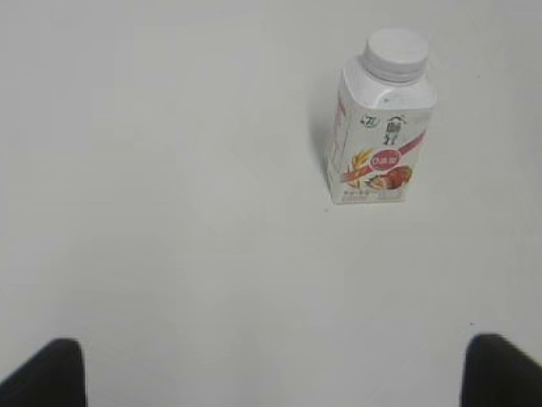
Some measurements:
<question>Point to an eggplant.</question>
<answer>I don't see an eggplant.</answer>
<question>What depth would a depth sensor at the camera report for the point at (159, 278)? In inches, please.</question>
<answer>15.4 in</answer>
